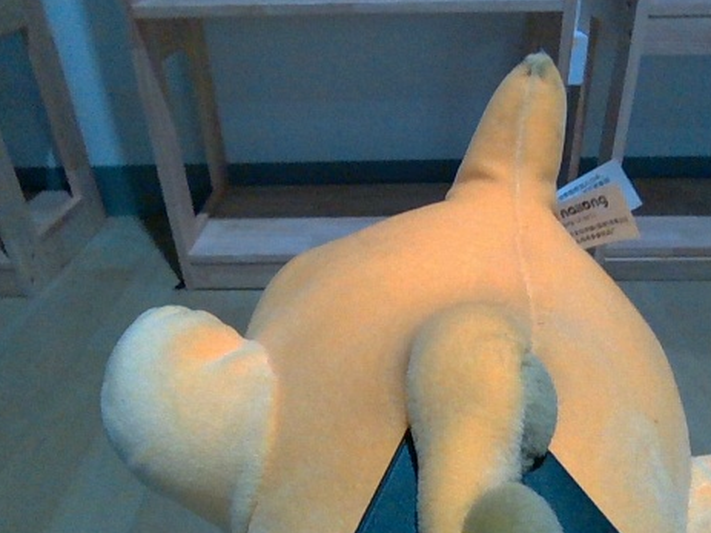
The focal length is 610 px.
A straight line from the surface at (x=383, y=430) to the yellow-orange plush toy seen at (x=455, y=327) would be 3.6 cm long.
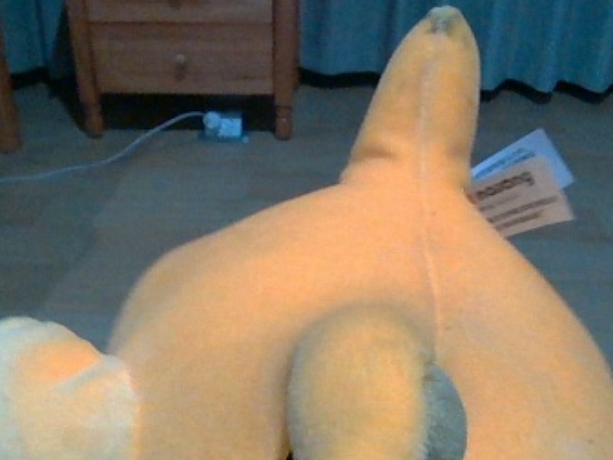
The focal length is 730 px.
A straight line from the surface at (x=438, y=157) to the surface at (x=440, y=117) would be 1.2 cm long.
